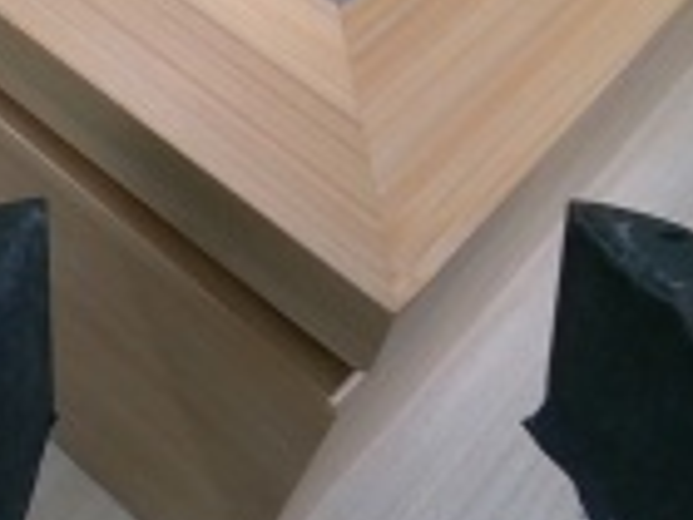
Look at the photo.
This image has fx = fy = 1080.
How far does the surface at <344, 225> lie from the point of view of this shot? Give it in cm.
9.3 cm or so.

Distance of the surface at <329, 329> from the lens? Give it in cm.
The camera is 9.6 cm from the surface at <329, 329>.

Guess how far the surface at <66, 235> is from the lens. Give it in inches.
Estimated at 4.1 in.

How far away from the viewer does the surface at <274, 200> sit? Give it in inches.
About 3.6 in from the camera.

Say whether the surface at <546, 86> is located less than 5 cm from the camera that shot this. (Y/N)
N

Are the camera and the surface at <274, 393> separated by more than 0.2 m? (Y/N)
N

